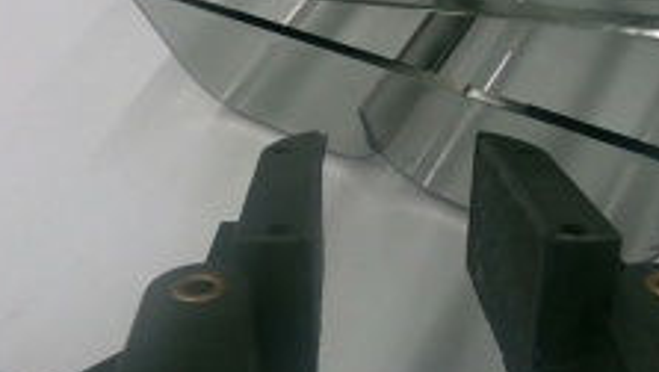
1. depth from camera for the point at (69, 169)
183 millimeters
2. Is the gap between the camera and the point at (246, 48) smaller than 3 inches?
nope
